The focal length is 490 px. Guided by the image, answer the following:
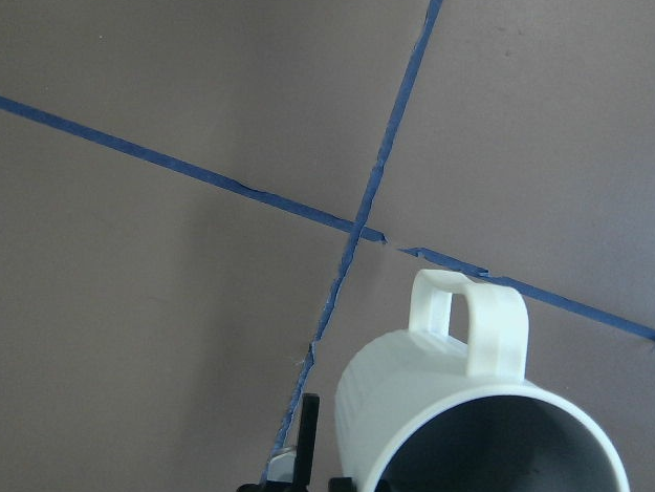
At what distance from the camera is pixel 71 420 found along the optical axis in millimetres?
420

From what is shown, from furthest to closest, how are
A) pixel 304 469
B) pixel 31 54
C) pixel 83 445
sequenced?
pixel 83 445, pixel 31 54, pixel 304 469

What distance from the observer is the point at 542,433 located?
192mm

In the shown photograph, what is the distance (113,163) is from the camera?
40.7 centimetres

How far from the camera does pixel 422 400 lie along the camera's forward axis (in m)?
0.155

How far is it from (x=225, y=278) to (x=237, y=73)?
6.80 inches

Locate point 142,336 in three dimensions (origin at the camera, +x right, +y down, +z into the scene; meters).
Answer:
(-0.160, 0.078, 0.419)

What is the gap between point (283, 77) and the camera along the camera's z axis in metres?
0.410

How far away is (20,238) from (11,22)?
176 millimetres

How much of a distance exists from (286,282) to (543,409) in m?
0.267

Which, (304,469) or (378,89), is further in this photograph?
(378,89)

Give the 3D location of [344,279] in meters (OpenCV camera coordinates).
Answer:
(0.015, 0.029, 0.427)

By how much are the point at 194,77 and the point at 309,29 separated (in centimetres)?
10.4

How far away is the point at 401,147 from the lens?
42.2 cm

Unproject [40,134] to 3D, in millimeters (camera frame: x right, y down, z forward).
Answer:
(-237, -92, 401)

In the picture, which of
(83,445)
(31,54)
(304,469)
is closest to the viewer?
(304,469)

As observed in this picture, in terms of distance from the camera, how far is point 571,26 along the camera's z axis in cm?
42.3

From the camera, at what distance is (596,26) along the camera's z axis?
0.424 m

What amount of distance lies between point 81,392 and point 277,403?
16.9 centimetres

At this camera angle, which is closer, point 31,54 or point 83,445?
point 31,54

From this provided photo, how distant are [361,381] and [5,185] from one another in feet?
1.183

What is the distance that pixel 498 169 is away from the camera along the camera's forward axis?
1.407 feet
